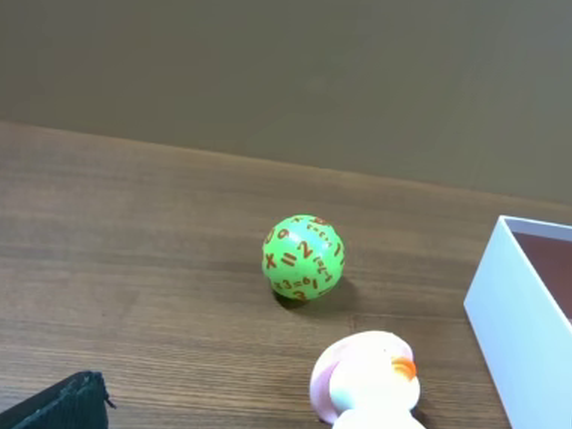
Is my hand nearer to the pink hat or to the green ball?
the pink hat
